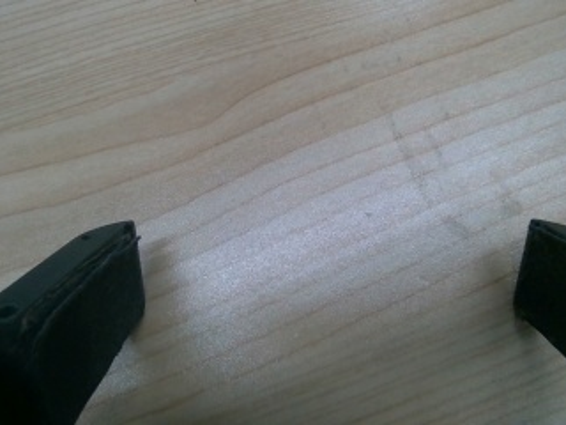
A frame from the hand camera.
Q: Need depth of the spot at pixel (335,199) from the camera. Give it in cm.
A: 10.6 cm
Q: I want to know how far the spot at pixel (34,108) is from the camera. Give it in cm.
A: 11.7 cm
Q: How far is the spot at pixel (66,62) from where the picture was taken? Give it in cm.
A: 12.1 cm
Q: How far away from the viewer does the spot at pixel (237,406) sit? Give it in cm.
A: 9.5 cm
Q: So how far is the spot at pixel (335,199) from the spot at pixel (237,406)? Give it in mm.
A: 59 mm
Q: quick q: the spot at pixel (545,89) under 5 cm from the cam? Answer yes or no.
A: No
